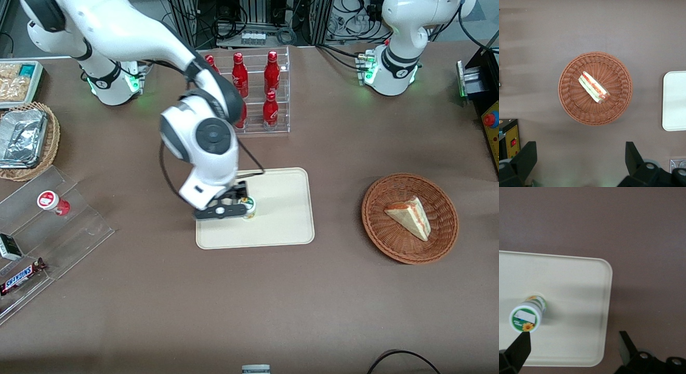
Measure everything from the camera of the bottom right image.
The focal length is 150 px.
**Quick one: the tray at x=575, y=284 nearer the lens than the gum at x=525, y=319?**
No.

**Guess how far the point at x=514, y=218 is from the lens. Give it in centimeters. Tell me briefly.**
The point at x=514, y=218 appears at a camera distance of 31.4 cm.

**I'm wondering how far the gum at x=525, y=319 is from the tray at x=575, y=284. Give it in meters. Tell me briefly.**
The 3D distance between the tray at x=575, y=284 and the gum at x=525, y=319 comes to 0.138 m.

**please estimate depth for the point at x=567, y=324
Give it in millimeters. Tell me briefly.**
From where the picture was taken, the point at x=567, y=324 is about 361 mm away.

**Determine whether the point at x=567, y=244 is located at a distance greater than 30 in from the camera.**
No.

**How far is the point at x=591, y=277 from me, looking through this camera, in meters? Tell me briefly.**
The depth of the point at x=591, y=277 is 0.354 m.

